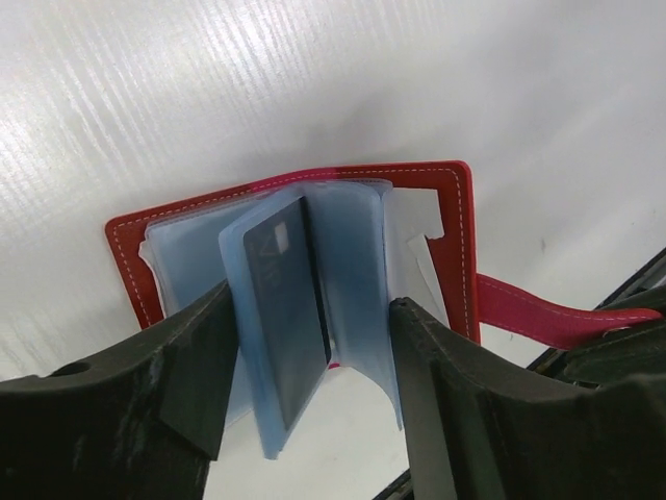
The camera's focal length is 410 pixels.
estimated 3D distance, the spot at pixel (23, 205) to the spot at pixel (276, 298) (inches):
3.6
the spot at pixel (381, 182) range from camera (inches):
5.9
the spot at pixel (476, 126) vs the spot at pixel (100, 277) nearer:
spot at pixel (100, 277)
